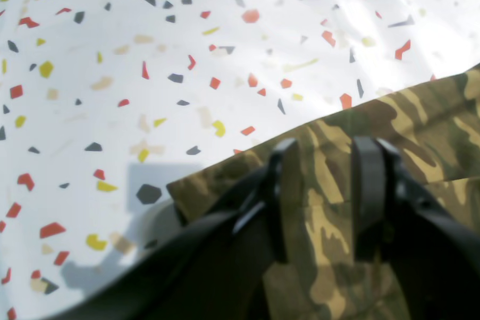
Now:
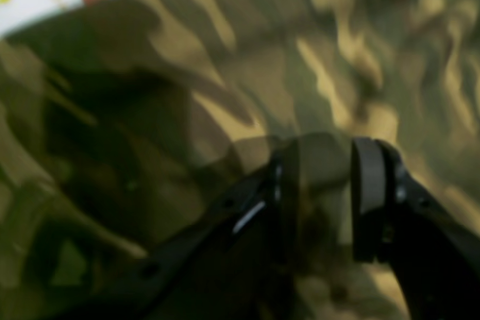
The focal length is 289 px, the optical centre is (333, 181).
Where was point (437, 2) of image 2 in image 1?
out of view
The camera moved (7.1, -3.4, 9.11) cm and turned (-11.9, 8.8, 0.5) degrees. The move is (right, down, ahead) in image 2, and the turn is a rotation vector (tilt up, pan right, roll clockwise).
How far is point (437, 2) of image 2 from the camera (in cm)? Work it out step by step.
Match in image 1: out of view, so can't triangulate
Depth by eye ≈ 15.0 cm
